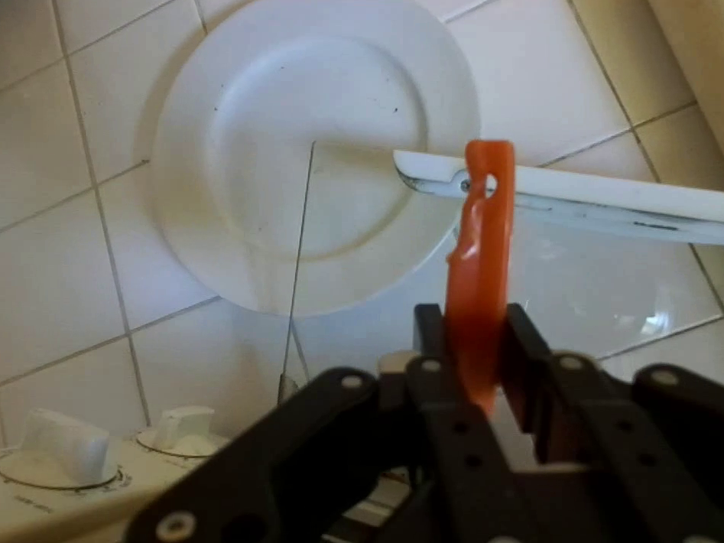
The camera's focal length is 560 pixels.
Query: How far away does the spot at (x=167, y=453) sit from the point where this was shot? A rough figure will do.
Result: 265 mm
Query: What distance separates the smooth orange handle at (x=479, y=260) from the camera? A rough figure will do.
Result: 160 mm
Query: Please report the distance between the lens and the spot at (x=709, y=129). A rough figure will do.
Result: 299 mm
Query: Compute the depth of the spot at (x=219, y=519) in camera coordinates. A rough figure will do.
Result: 84 mm
